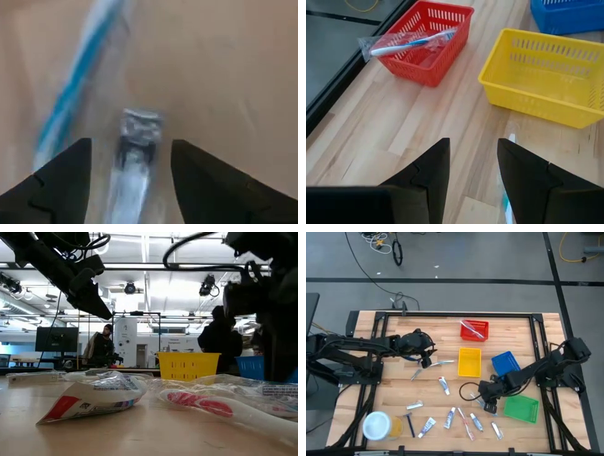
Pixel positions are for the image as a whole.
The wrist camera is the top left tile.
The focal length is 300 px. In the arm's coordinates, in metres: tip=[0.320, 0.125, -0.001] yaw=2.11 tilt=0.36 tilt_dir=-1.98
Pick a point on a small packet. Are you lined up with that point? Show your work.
Small packet: pixel (130, 161)
Spot straight below the gripper: (141, 142)
Offset right in the image ≈ -0.005 m
Offset up in the image ≈ -0.009 m
Image right, in the arm's axes = (cos(yaw), sin(yaw)) = (cos(2.11), sin(2.11)) = (-0.513, 0.858)
Image up, in the arm's axes = (-sin(yaw), cos(yaw)) = (-0.858, -0.513)
Move = offset right × image right + offset up × image up = -0.005 × (-0.513, 0.858) + (-0.009) × (-0.858, -0.513) = (0.010, 0.000) m
Target = tip + move = (0.320, 0.125) + (0.010, 0.000) = (0.330, 0.125) m
Distance to move = √(0.010² + 0.000²) = 0.010 m
Lined up (within 0.02 m)? 0.010 < 0.02, so yes
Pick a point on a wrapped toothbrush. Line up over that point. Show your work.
Wrapped toothbrush: pixel (84, 61)
Spot straight below the gripper: (141, 142)
Offset right in the image ≈ -0.024 m
Offset up in the image ≈ 0.033 m
Image right, in the arm's axes = (cos(yaw), sin(yaw)) = (cos(2.11), sin(2.11)) = (-0.513, 0.858)
Image up, in the arm's axes = (-sin(yaw), cos(yaw)) = (-0.858, -0.513)
Move = offset right × image right + offset up × image up = -0.024 × (-0.513, 0.858) + 0.033 × (-0.858, -0.513) = (-0.016, -0.038) m
Target = tip + move = (0.320, 0.125) + (-0.016, -0.038) = (0.304, 0.087) m
Distance to move = √((-0.016)² + (-0.038)²) = 0.041 m
Already lined up (within 0.02 m)? 0.041 ≥ 0.02, so no
